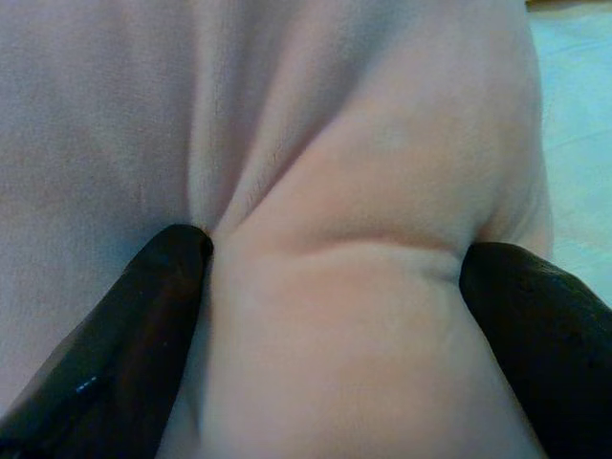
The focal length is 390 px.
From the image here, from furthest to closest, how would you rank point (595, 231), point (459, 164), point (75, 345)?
point (595, 231) > point (459, 164) > point (75, 345)

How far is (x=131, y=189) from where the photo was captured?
0.084 m

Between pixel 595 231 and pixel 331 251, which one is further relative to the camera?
pixel 595 231

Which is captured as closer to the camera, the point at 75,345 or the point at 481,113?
the point at 75,345

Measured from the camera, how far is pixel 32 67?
71 millimetres

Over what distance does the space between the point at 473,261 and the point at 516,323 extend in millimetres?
16

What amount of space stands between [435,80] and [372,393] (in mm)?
64

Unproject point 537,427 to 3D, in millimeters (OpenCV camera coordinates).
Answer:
(43, 37, 73)

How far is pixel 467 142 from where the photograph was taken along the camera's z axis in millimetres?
83

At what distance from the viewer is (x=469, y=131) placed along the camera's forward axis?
0.274ft

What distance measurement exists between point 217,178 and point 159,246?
0.020 meters

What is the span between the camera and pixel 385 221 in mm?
79

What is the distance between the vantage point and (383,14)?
7.8 centimetres

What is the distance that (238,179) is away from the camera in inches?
3.52

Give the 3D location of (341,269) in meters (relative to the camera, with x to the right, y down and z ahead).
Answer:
(0.007, 0.008, 0.078)

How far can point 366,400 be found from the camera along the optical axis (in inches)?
2.62

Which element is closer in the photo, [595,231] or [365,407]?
[365,407]

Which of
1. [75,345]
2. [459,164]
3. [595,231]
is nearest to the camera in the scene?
[75,345]

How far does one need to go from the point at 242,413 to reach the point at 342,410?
0.76 inches

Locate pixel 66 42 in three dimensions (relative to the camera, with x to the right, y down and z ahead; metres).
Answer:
(-0.043, -0.033, 0.070)

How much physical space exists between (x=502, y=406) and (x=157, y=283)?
0.069m

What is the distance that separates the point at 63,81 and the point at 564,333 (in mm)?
99

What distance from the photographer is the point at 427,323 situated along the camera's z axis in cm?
7.5
